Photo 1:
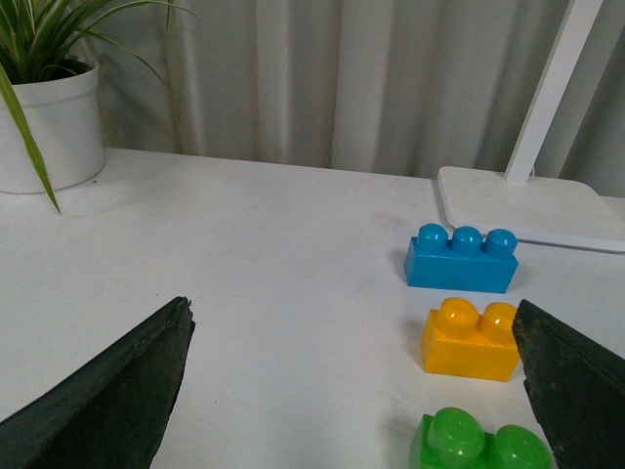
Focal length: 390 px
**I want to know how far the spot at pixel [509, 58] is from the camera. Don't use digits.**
Fifty-four centimetres.

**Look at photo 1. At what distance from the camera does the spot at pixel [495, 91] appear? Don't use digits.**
Fifty-six centimetres.

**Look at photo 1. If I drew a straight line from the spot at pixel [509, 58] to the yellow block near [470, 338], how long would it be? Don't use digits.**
Forty-five centimetres.

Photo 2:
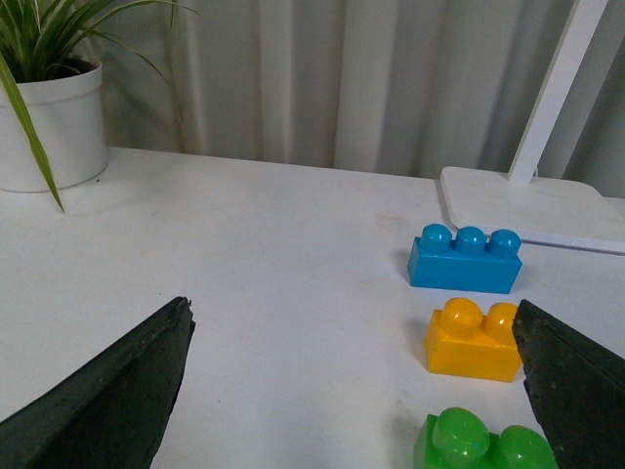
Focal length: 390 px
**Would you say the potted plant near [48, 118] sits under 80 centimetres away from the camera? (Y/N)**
Y.

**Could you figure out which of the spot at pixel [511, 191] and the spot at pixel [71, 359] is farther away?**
The spot at pixel [511, 191].

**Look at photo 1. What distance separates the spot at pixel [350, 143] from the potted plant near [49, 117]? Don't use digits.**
Forty-one centimetres.

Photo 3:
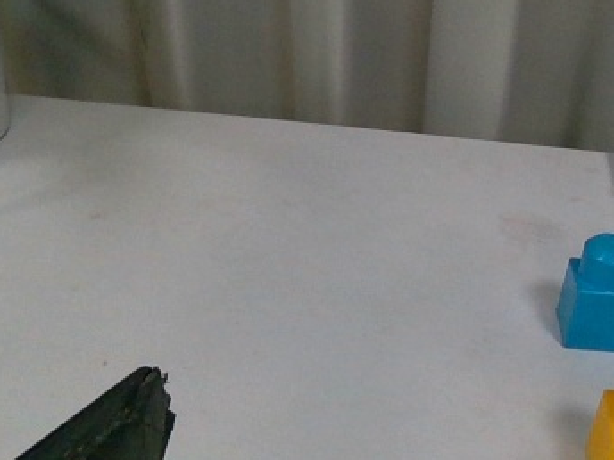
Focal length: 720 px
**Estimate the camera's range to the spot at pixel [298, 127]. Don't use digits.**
Sixty-one centimetres.

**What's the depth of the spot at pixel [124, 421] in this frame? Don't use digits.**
Nine centimetres.

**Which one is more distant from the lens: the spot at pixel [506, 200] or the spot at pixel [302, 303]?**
The spot at pixel [506, 200].

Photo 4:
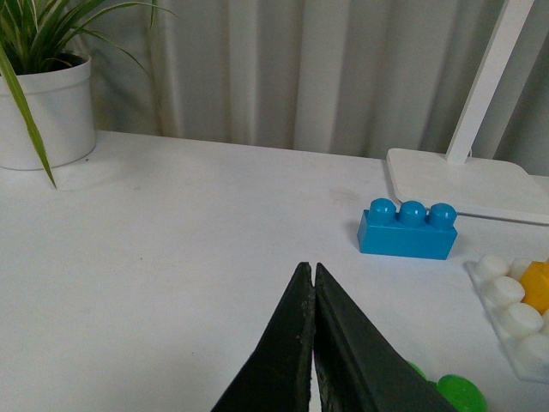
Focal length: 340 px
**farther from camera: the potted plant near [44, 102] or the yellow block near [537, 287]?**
The potted plant.

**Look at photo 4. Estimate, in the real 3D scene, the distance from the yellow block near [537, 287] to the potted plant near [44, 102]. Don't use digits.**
Fifty-eight centimetres.

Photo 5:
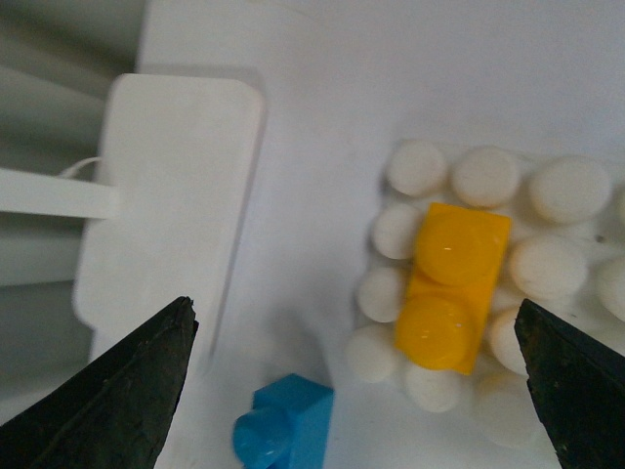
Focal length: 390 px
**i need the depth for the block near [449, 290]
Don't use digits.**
Sixteen centimetres.

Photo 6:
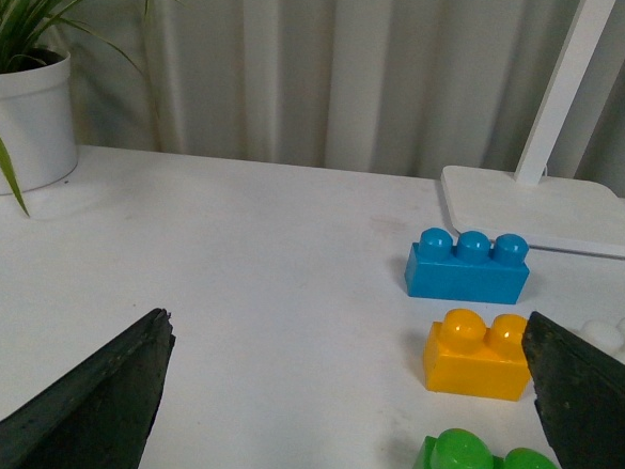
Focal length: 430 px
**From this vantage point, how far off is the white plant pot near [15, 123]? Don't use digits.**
Forty-three centimetres.

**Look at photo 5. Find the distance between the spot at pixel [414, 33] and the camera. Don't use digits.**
Twenty-one centimetres.

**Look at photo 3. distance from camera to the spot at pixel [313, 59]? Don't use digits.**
Sixty-four centimetres.

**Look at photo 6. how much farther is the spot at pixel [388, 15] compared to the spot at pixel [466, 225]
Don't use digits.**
Eight centimetres.

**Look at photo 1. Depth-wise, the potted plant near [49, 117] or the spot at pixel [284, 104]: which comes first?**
The potted plant near [49, 117].

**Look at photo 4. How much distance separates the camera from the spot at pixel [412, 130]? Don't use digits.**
Sixty centimetres.

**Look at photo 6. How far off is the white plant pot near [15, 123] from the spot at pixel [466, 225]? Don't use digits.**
Forty-eight centimetres.

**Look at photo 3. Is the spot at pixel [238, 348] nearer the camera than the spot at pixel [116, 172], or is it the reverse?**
The spot at pixel [238, 348].

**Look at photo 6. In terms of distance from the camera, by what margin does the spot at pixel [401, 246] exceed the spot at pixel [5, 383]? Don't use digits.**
Seventeen centimetres.

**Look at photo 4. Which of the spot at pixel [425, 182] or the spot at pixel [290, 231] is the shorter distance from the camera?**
The spot at pixel [290, 231].

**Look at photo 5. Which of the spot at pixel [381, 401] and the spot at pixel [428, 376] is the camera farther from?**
The spot at pixel [381, 401].

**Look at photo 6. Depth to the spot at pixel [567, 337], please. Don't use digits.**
Nine centimetres.

